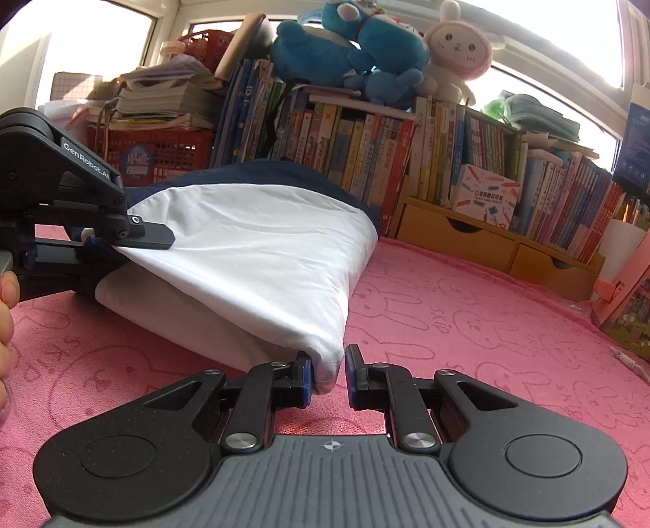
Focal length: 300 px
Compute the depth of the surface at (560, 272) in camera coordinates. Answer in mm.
approximately 504 millimeters
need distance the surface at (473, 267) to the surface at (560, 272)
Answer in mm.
approximately 225 millimeters
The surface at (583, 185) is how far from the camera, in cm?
approximately 47.1 centimeters
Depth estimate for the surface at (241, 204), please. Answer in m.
approximately 0.225 meters
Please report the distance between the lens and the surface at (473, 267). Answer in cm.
approximately 50.0 centimeters
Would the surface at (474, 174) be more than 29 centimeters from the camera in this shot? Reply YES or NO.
YES
